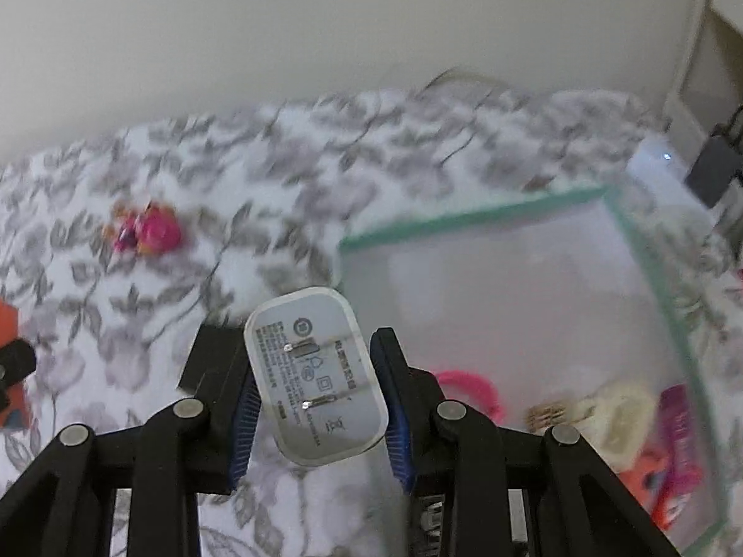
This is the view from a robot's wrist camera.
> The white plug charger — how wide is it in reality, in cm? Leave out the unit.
2.7
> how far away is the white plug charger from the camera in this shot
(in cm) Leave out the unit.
8.6
